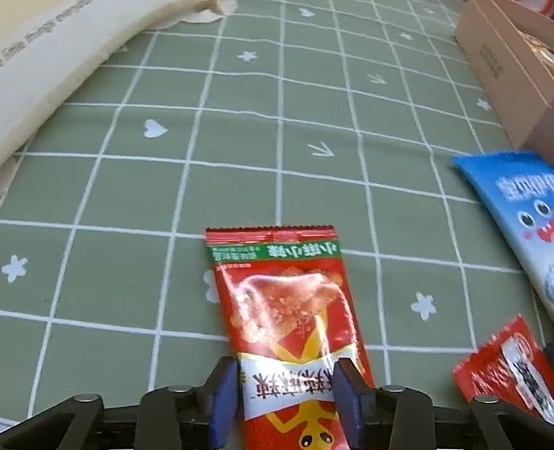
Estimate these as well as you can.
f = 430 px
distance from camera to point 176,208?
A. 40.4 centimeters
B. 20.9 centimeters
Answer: B.
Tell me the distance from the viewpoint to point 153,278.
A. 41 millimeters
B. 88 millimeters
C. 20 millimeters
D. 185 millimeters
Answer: D.
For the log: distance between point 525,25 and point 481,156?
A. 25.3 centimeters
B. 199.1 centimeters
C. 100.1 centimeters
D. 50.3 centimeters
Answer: A.
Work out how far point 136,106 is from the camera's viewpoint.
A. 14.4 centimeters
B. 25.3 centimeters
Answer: B.
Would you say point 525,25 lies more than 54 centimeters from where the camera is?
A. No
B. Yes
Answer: A.
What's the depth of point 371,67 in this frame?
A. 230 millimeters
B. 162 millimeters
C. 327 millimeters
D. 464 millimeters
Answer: C.
